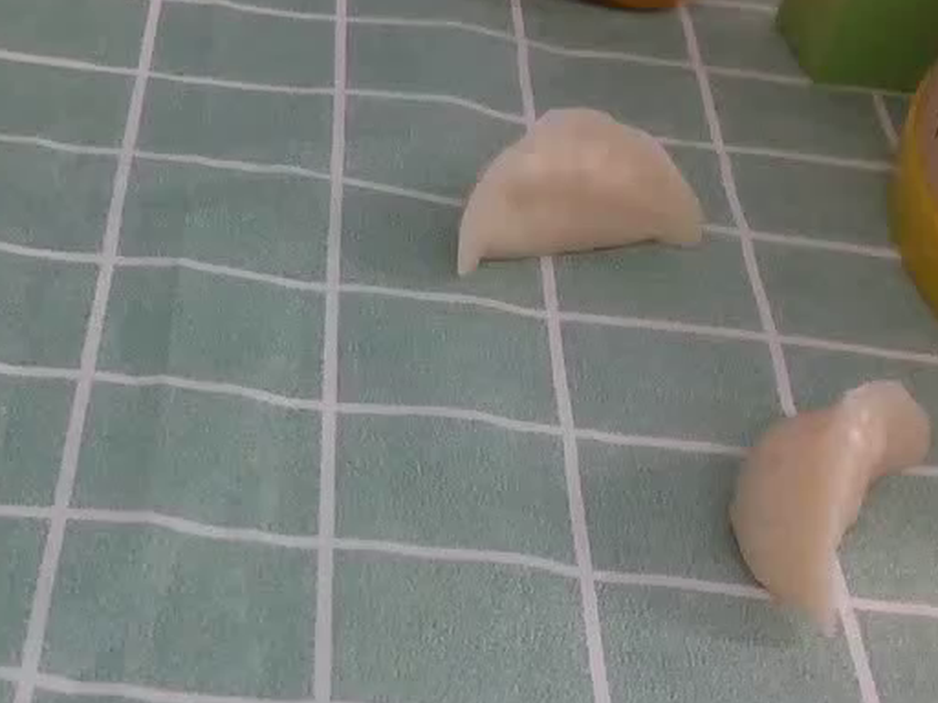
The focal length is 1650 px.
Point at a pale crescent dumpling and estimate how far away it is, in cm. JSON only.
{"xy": [585, 187], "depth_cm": 36.0}
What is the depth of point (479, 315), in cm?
34.9
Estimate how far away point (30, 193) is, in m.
0.358
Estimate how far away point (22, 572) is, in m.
0.280
